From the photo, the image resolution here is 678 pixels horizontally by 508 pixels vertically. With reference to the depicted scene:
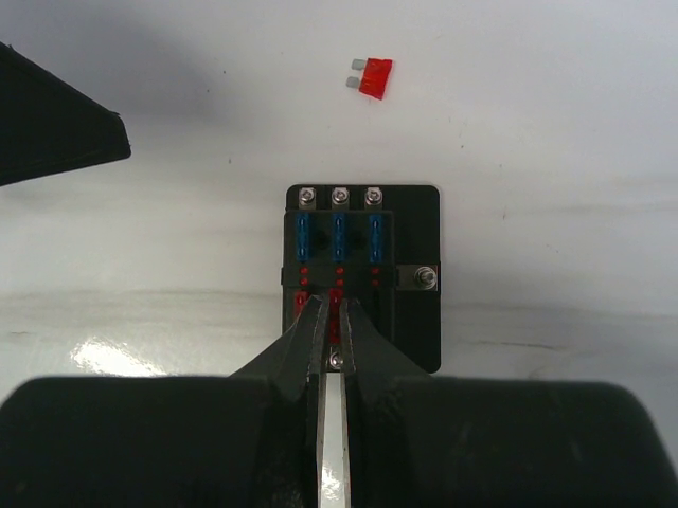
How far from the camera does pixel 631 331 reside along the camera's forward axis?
18.7 cm

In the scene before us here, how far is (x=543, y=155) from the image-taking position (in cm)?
19.4

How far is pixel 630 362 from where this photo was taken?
7.34 inches

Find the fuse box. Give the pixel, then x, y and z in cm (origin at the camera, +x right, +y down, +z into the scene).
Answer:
[417,319], at (3.4, 2.8, 18.5)

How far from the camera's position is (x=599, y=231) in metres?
0.191

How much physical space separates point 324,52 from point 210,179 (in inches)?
3.25

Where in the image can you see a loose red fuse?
[373,77]

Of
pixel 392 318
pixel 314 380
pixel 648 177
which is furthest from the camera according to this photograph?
pixel 648 177

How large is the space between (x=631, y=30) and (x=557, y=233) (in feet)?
0.348

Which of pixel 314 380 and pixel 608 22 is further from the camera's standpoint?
pixel 608 22

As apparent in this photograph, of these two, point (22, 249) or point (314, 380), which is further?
point (22, 249)

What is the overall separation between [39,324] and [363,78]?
192 millimetres

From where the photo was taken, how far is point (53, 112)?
109mm

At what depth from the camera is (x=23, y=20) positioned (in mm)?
205

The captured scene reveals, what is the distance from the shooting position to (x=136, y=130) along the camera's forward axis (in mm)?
199

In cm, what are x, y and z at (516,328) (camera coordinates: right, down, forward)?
(7.9, 3.3, 18.9)

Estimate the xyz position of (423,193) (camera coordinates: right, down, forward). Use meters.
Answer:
(0.037, -0.029, 0.192)

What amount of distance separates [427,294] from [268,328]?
0.074 metres

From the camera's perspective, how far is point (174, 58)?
0.202 metres
